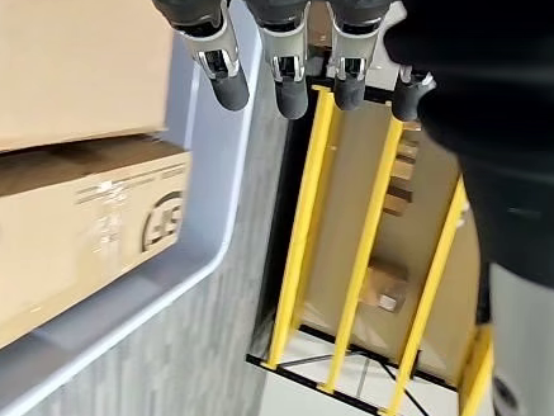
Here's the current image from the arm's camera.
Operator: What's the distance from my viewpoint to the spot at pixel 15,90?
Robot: Approx. 28.4 cm
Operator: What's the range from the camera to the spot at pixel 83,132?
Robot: Approx. 34.7 cm
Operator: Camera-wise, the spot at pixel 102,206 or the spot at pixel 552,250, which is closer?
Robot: The spot at pixel 552,250
